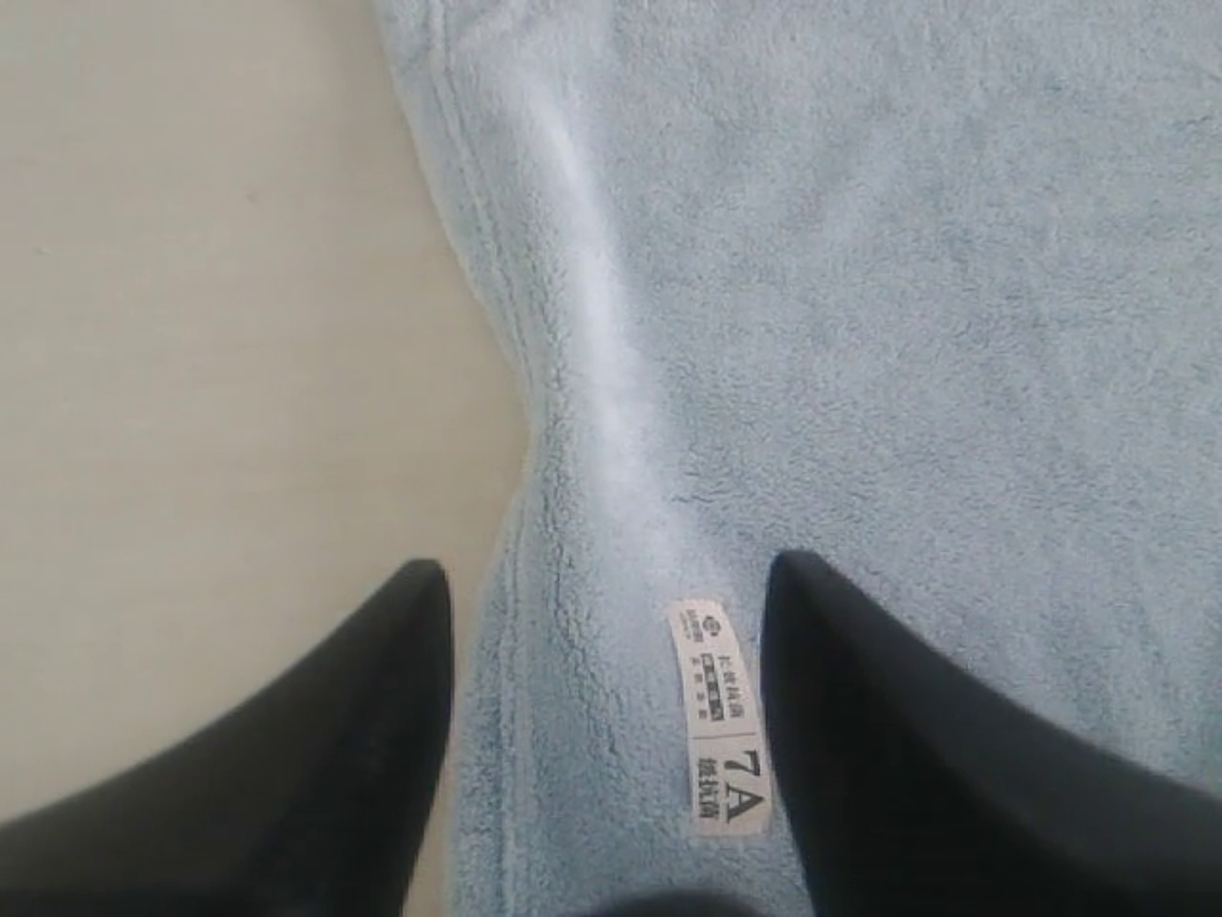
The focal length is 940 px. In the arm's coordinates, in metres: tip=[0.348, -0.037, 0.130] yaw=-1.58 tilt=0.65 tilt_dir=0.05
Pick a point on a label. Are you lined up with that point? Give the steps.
Label: at (736, 734)
Spot straight below the gripper: (635, 683)
Gap right in the picture ≈ 0.028 m
Gap up in the picture ≈ -0.014 m
Picture right, in the arm's axes = (cos(yaw), sin(yaw)) = (cos(-1.58), sin(-1.58)) = (-0.009, -1.000)
Picture up, in the arm's axes = (-sin(yaw), cos(yaw)) = (1.000, -0.009)
Move = gap right · picture right + gap up · picture up = 0.028 · (-0.009, -1.000) + (-0.014) · (1.000, -0.009) = (-0.014, -0.028) m
New position = tip + move = (0.348, -0.037) + (-0.014, -0.028) = (0.334, -0.065) m
Length of the move = √((-0.014)² + (-0.028)²) = 0.031 m
Lined up (within 0.02 m)? 0.031 ≥ 0.02, so no
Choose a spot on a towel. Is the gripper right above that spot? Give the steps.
Towel: at (846, 281)
Spot straight below the gripper: (635, 683)
Gap right in the picture ≈ 0.067 m
Gap up in the picture ≈ 0.122 m
Picture right, in the arm's axes = (cos(yaw), sin(yaw)) = (cos(-1.58), sin(-1.58)) = (-0.009, -1.000)
Picture up, in the arm's axes = (-sin(yaw), cos(yaw)) = (1.000, -0.009)
Move = gap right · picture right + gap up · picture up = 0.067 · (-0.009, -1.000) + 0.122 · (1.000, -0.009) = (0.121, -0.068) m
New position = tip + move = (0.348, -0.037) + (0.121, -0.068) = (0.469, -0.105) m
Length of the move = √(0.121² + (-0.068)²) = 0.139 m
Lined up (within 0.02 m)? 0.139 ≥ 0.02, so no
